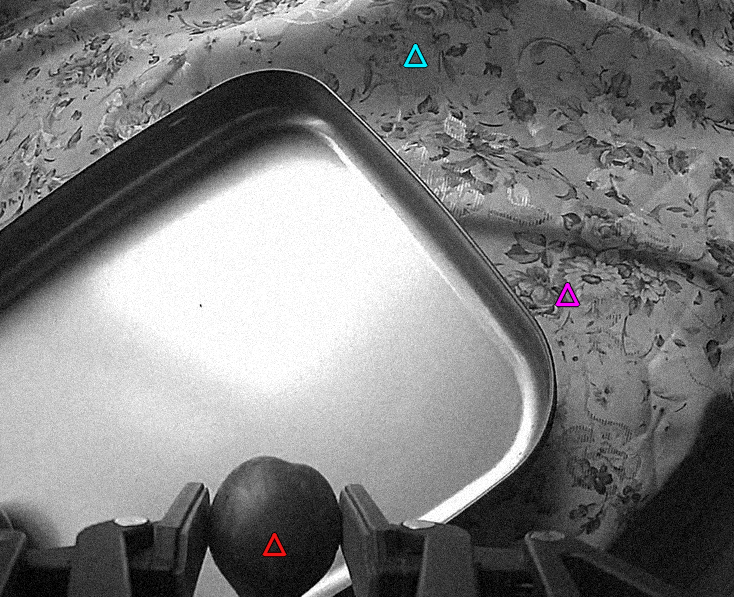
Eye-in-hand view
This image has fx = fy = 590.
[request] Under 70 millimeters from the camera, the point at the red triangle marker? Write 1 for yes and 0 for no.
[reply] 0
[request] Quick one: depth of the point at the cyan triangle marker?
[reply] 265 millimeters
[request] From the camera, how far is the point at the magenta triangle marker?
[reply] 234 millimeters
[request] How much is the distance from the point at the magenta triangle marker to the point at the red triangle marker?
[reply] 167 millimeters
